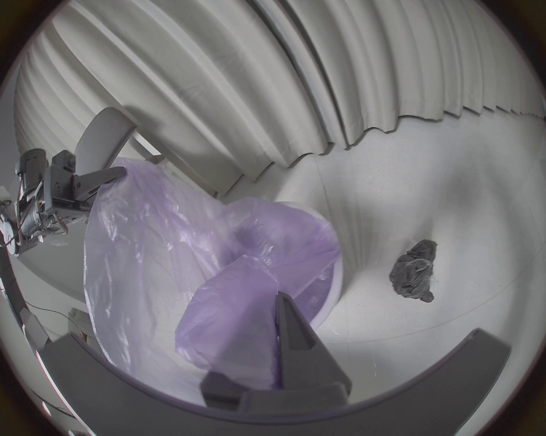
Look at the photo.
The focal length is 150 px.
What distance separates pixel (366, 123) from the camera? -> about 20.1 inches
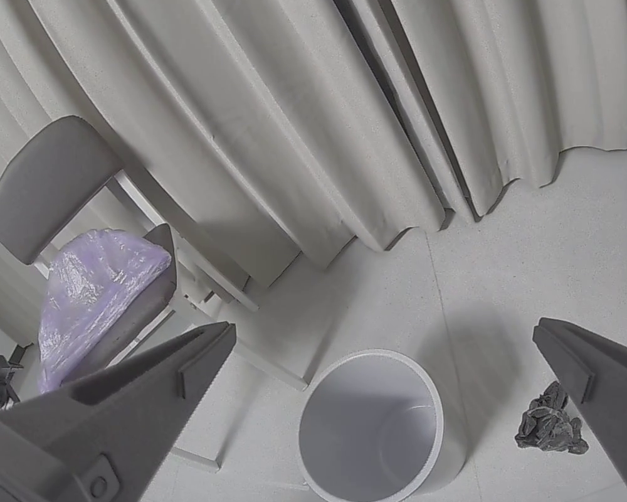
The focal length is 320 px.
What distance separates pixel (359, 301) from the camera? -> about 35.5 inches
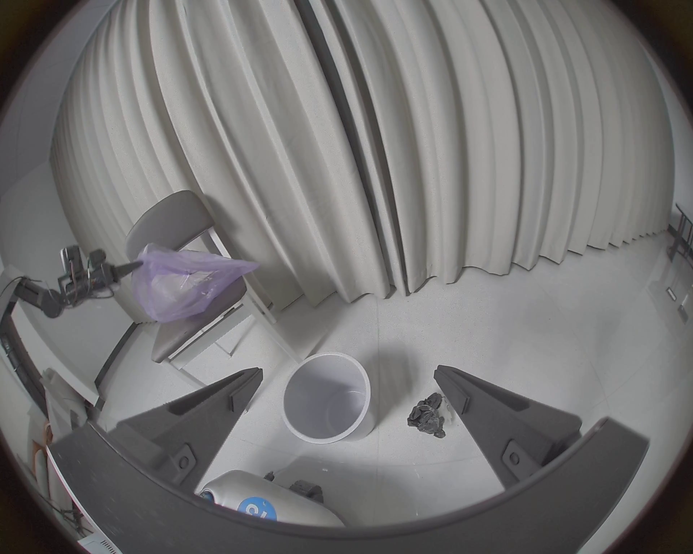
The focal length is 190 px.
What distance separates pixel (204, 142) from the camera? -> about 21.5 inches
